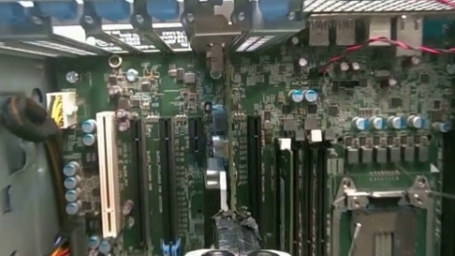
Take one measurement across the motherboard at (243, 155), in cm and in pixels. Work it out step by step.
Real size ~ 27.4 cm
Opposite edges: (65, 155), (444, 155)
Apparent size = 444 - 65 = 379 px
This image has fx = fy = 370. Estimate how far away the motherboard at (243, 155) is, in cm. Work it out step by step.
Distance = focal length * real size / apparent size = 370 * 27.4 / 379 = 26.7 cm
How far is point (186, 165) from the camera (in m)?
0.263
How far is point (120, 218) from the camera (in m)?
0.263
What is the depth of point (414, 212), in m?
0.270
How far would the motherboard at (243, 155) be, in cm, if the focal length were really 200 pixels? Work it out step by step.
Distance = focal length * real size / apparent size = 200 * 27.4 / 379 = 14.5 cm
